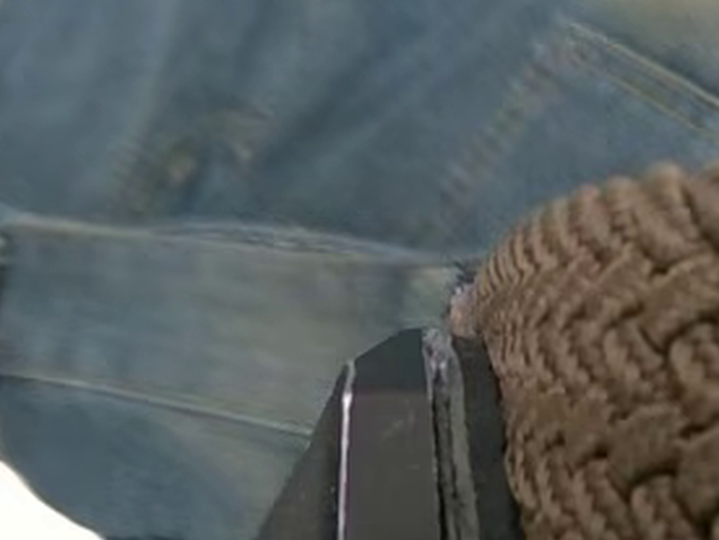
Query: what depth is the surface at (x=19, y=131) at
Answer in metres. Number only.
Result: 0.363
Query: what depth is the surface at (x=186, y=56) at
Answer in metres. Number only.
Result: 0.321
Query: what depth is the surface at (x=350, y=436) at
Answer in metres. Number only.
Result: 0.071
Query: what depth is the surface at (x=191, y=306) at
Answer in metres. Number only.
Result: 0.257
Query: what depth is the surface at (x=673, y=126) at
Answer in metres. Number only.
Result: 0.221
